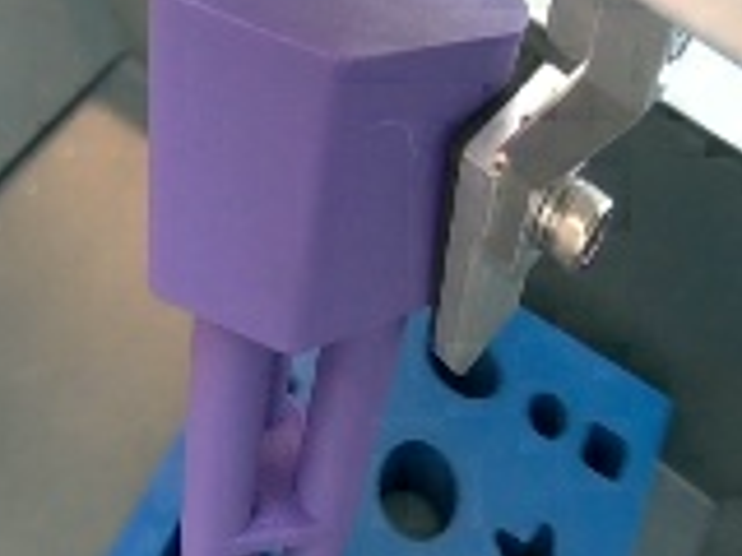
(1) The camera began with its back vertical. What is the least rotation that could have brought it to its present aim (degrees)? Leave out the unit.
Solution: 52
